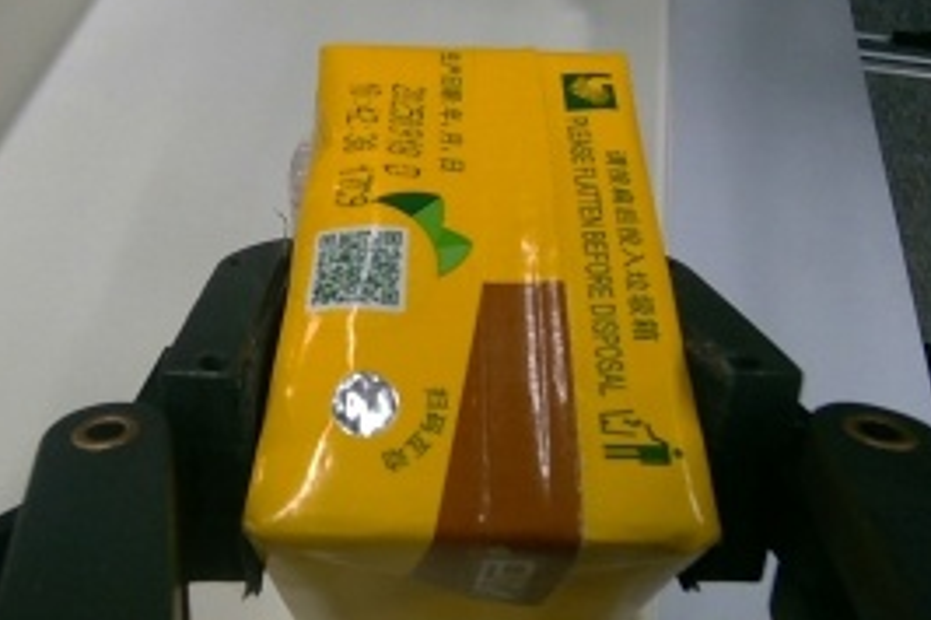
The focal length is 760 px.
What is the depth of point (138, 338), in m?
0.195
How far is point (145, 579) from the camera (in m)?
0.053
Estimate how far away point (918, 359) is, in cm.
18.8
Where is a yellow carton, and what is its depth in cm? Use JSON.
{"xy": [484, 513], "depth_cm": 6.8}
